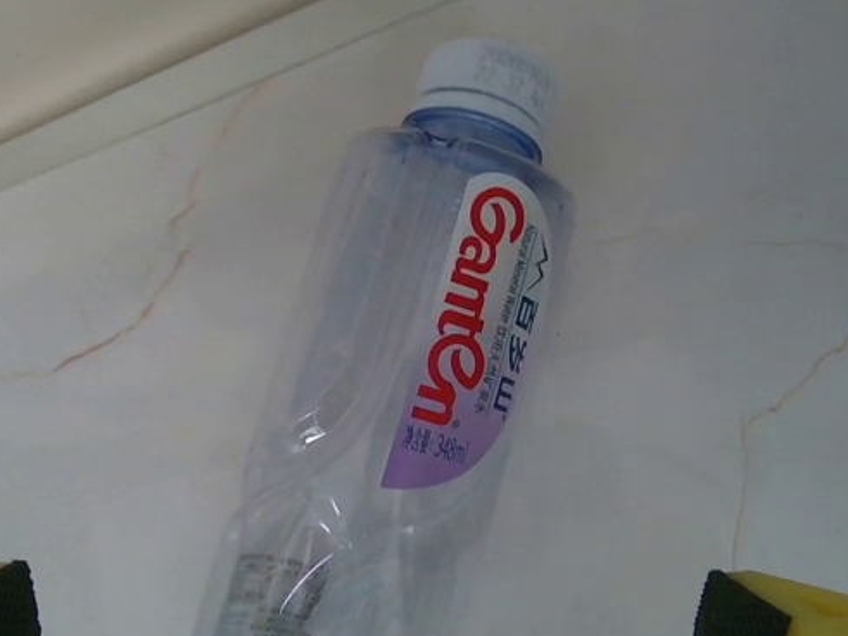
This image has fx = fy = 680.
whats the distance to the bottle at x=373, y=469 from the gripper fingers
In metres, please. 0.036
